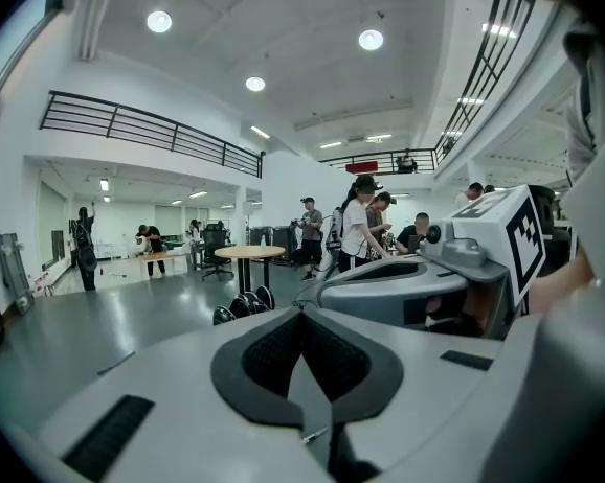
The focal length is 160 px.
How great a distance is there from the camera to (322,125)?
6148mm

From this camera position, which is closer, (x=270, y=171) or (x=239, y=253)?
(x=239, y=253)

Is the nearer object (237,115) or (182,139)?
(182,139)

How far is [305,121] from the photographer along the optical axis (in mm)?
5830

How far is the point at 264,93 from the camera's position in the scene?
3.994 m

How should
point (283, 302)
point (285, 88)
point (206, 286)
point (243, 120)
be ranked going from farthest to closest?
point (243, 120) > point (285, 88) > point (206, 286) > point (283, 302)

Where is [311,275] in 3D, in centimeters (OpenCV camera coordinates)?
(19.1, 73.1, 336.5)

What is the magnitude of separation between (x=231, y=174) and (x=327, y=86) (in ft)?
14.250

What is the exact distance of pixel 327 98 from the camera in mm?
4473

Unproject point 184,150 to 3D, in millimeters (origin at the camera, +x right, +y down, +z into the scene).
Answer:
(-2972, -2277, 3051)

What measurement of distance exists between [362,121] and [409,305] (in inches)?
322.47

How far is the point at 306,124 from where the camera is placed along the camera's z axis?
604.0 cm

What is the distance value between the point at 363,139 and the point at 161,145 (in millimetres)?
8145

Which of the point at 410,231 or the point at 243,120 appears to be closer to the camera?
the point at 410,231

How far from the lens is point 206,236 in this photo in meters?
3.217

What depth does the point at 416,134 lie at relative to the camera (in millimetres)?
5471

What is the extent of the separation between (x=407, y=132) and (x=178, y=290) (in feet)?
34.239

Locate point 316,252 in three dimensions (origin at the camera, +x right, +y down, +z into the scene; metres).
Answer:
(0.347, 0.272, 3.882)

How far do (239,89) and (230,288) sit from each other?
565.5 cm

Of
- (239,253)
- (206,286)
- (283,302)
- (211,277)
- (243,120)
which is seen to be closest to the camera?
(239,253)

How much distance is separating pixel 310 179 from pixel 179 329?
4.536 meters

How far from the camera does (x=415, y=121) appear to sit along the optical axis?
4.963m

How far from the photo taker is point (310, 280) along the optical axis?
3140 mm
